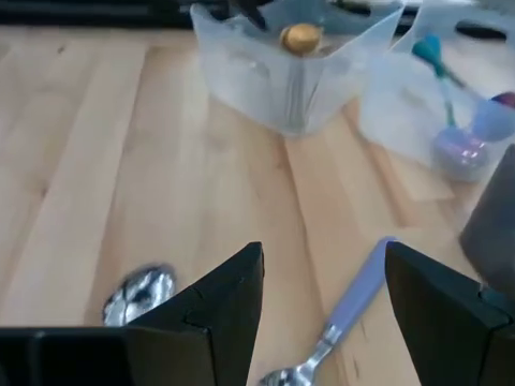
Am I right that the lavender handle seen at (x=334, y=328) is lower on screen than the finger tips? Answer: Yes.
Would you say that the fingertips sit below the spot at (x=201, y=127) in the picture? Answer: Yes.
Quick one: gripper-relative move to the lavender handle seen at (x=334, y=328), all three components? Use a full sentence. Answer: Along the gripper's own axes, the lavender handle seen at (x=334, y=328) is offset from the fingertips by 1.1 cm right, 8.8 cm down and 6.5 cm forward.
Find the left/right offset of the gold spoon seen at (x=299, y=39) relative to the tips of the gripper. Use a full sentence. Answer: Seen from the wrist camera, the gold spoon seen at (x=299, y=39) is offset from the fingertips by 0.8 cm left.
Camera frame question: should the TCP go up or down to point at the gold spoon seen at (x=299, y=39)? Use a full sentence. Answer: To aim directly at the gold spoon seen at (x=299, y=39), the end effector must shift, in its own camera frame, up.
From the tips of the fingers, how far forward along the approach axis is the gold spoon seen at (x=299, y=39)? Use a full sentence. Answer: In the gripper's forward direction, the gap from the tips to the gold spoon seen at (x=299, y=39) measures 34.5 cm.
